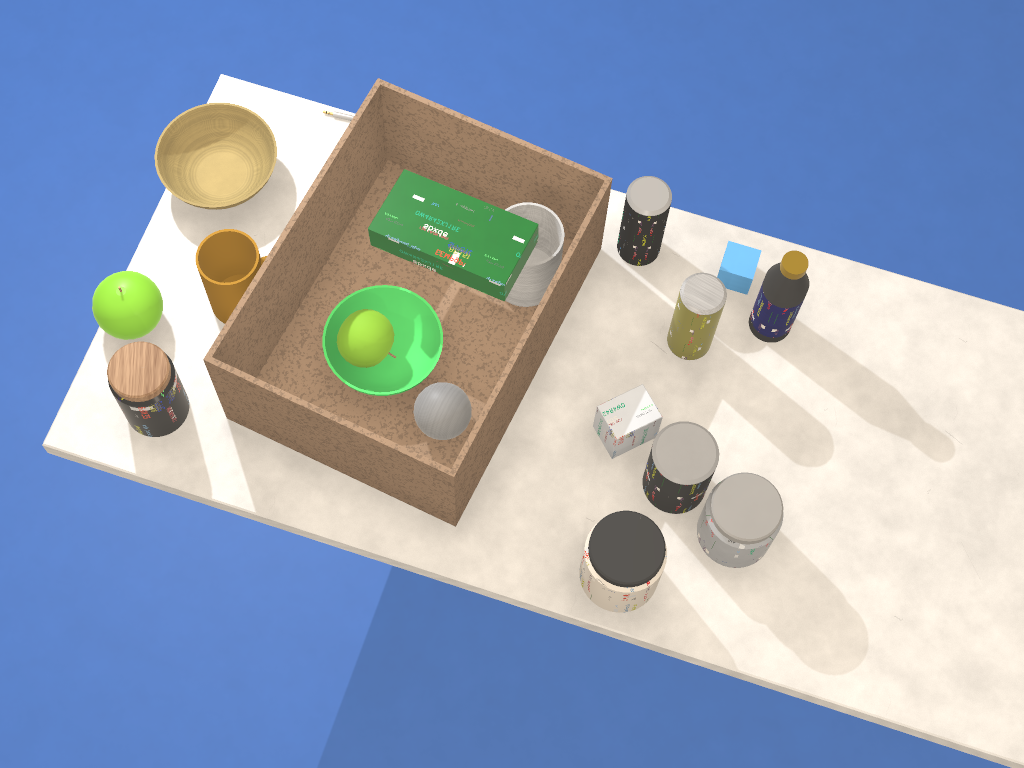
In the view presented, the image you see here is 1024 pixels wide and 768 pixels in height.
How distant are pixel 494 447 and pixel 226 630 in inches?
35.44

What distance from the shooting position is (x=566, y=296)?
5.867ft

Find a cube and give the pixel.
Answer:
(738, 267)

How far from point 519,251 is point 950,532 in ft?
1.938

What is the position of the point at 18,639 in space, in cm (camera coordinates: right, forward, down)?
(-79.5, 246.3, 41.2)

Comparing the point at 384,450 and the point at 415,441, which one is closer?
the point at 384,450

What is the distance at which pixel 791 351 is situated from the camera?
184.1 cm

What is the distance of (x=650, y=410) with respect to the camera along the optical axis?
1737 mm

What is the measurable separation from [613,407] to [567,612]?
0.237m

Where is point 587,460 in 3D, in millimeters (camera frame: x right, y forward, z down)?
(88, 1781, 89)

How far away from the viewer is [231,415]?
5.811 ft

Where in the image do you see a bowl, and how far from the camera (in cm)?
(216, 155), 192.4 cm

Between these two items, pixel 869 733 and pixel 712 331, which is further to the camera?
pixel 869 733

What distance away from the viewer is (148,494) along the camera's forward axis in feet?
8.412

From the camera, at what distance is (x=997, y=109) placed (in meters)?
2.902

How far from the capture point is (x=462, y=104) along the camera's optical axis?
9.444 ft

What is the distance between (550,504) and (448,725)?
2.601 feet

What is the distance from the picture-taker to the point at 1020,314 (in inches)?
73.54

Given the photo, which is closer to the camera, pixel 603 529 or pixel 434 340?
pixel 603 529
